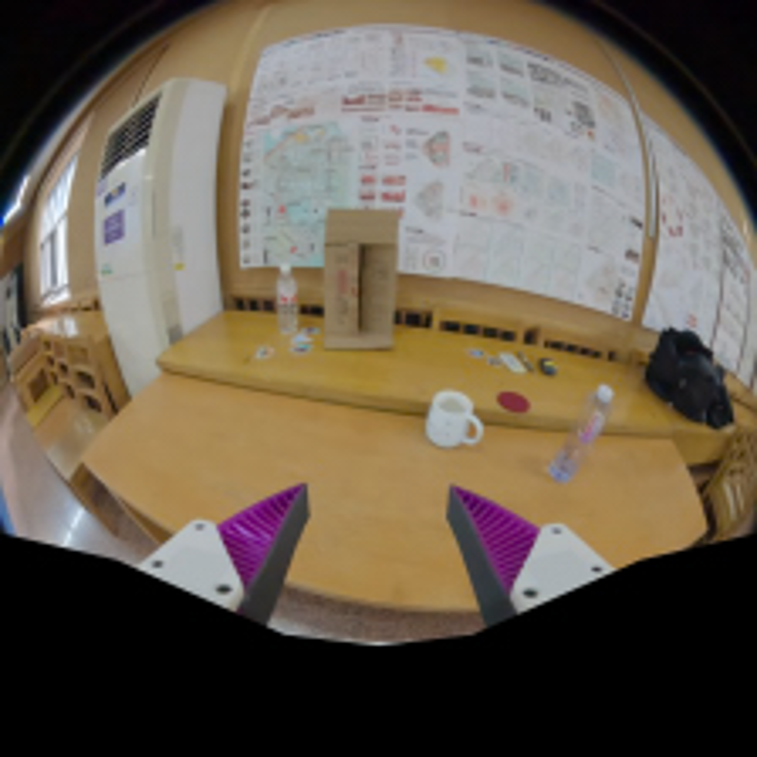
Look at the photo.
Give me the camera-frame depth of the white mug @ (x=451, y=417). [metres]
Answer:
0.571 m
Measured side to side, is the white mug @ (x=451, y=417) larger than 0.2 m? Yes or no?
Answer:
no
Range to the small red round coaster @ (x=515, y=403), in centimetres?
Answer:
69.2 cm
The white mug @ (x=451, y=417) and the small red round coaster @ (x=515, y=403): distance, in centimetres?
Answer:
23.6 cm
